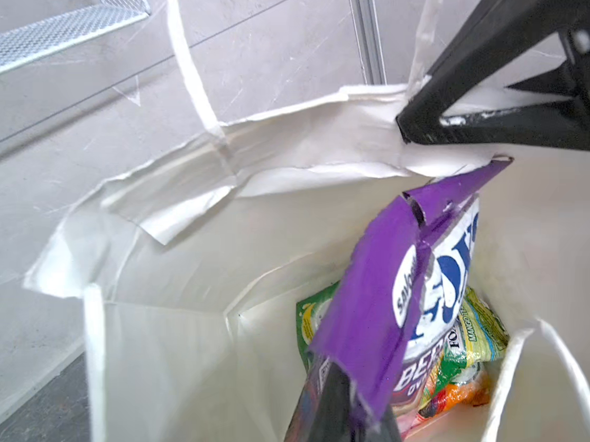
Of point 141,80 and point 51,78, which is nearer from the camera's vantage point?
point 51,78

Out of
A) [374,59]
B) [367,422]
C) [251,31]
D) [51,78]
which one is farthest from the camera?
[374,59]

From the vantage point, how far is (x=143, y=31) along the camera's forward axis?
0.45 metres

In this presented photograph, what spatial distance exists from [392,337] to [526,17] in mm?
83

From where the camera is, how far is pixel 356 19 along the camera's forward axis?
2.180 feet

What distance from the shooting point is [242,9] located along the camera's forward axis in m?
0.51

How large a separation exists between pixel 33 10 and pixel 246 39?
24.7cm

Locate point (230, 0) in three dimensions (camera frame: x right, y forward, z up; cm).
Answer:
(-9.0, 49.7, 29.4)

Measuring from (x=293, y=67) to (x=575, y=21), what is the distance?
571 millimetres

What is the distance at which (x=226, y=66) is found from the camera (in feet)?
1.72

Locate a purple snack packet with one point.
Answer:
(387, 298)

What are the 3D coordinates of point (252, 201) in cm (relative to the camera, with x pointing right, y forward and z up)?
(-1.8, 17.0, 0.9)

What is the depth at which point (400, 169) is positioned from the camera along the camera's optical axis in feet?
0.51

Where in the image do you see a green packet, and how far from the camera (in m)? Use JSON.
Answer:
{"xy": [480, 335], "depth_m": 0.249}

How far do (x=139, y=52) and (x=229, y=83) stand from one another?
0.409 ft

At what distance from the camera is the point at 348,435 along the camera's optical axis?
72mm

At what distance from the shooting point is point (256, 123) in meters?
0.13

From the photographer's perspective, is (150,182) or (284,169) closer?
(150,182)

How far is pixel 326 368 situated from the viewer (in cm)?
8.4
